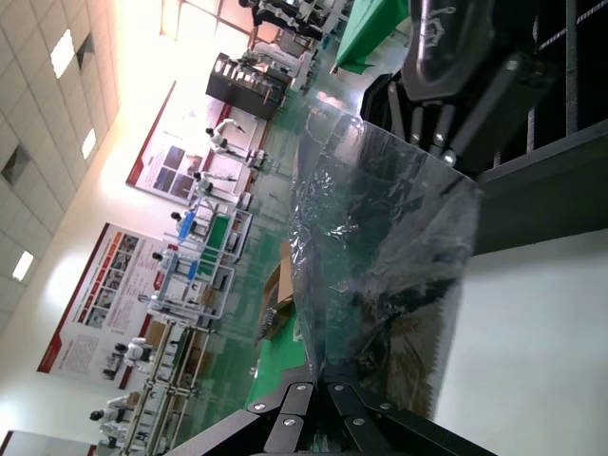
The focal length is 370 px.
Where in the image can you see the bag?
[380,247]

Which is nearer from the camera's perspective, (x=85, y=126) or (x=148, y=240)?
(x=85, y=126)

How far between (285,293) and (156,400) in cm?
618.8

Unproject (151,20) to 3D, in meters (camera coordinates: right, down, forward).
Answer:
(-3.123, -4.286, 7.687)

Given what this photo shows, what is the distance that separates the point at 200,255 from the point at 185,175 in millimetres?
2169

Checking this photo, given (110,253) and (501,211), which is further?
(110,253)

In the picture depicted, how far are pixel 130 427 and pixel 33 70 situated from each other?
17.029 ft

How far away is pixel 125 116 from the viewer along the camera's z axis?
7656mm

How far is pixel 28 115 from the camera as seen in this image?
482.4cm

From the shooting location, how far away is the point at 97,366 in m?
6.707

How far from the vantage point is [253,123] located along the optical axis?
8.519m

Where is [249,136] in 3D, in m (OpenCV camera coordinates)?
(-1.170, -2.019, 8.380)

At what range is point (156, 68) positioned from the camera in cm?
805.5

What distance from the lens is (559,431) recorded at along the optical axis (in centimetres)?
36.5

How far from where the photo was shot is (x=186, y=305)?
6.428 metres

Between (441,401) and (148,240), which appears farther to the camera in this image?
(148,240)

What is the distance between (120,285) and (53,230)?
151.5 cm

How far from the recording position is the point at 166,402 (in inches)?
236.24
